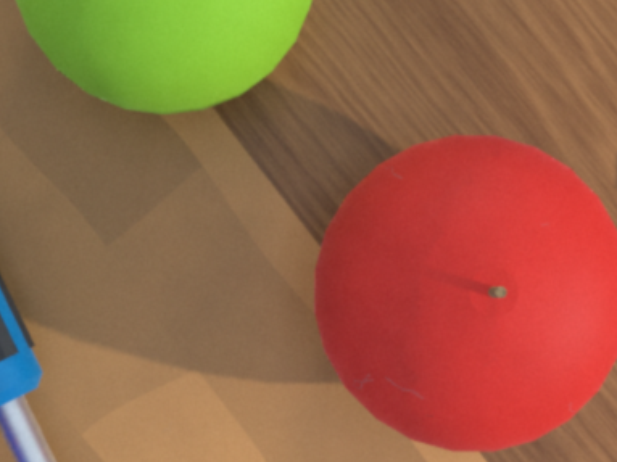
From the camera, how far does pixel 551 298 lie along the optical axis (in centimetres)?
36.8

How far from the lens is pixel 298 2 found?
390 millimetres

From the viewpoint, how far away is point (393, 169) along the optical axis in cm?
38.7

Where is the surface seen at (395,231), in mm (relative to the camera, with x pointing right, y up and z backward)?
(20, 0, -373)

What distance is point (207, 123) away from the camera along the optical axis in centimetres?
43.7

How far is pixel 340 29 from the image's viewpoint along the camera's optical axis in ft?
1.443

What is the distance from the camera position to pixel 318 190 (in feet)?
1.436

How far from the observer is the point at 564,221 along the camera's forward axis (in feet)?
1.227

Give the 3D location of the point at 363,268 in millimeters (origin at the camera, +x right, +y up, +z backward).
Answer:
(13, -9, -376)

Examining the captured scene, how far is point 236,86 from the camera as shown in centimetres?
39.4

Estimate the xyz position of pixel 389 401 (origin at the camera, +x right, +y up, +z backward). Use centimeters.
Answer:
(1.9, -4.0, -38.1)

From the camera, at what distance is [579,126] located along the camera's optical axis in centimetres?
44.1
